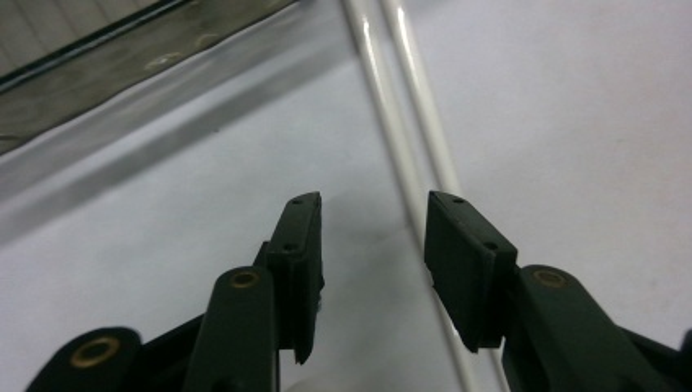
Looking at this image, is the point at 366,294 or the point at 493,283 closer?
the point at 493,283

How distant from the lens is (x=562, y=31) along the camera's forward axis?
0.13m

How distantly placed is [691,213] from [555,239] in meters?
0.06

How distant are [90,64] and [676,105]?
0.648ft

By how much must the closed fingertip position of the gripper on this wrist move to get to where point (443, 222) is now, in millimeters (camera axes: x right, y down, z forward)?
(14, -1, -26)

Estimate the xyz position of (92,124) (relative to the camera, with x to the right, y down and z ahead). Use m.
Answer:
(-0.083, -0.023, 0.115)

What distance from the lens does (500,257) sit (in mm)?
69

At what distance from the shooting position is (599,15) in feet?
0.43

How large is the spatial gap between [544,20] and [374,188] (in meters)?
0.09

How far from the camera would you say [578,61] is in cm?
13.1

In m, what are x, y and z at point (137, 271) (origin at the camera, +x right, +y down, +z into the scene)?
(-0.070, 0.026, 0.119)

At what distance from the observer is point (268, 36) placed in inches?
4.73

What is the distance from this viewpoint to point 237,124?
12.0 cm

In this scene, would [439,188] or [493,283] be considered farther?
[439,188]

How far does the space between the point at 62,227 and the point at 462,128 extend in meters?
0.14

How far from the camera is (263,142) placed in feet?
0.40

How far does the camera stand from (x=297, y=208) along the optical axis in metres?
0.09

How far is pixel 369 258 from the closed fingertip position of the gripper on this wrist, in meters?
0.02

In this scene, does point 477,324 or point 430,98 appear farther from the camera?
point 430,98

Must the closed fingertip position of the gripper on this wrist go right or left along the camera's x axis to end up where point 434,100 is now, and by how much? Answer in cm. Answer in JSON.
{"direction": "right", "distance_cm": 2.2}

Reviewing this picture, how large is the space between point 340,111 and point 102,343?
9.4 cm

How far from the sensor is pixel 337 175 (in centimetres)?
12.4

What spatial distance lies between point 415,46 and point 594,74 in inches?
2.74

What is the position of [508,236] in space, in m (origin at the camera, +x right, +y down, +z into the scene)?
(0.060, 0.015, 0.131)

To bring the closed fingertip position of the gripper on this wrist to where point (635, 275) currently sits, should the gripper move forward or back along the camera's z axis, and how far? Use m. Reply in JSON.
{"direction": "forward", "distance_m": 0.023}
